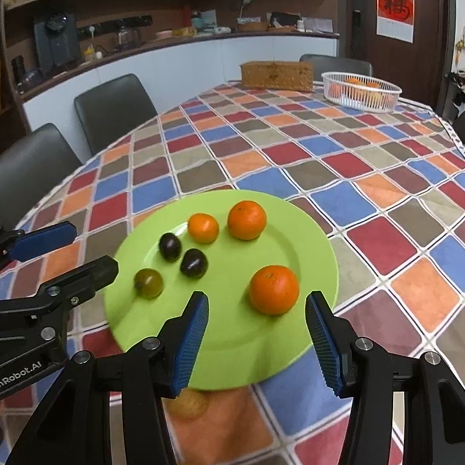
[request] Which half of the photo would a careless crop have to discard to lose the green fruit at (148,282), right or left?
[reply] left
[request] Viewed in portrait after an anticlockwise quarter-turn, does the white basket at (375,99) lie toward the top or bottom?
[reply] top
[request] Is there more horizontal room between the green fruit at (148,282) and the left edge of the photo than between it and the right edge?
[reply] no
